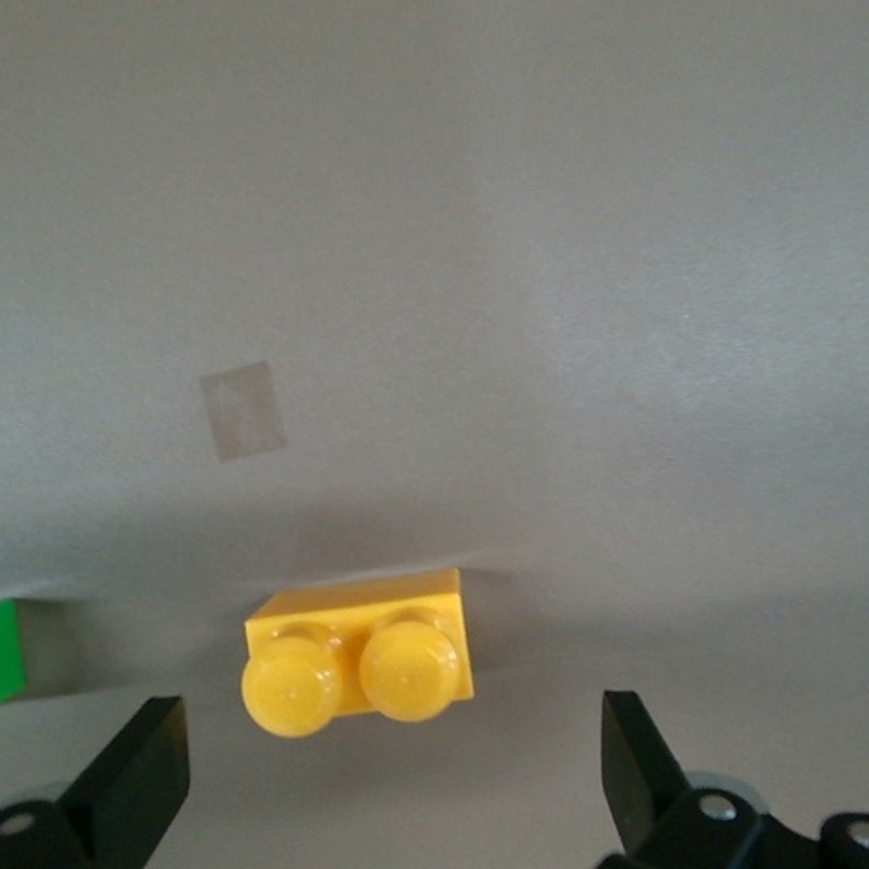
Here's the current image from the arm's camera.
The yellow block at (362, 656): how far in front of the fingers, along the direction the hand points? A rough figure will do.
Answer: 0.02 m.
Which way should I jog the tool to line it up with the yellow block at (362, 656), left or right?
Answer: Left.
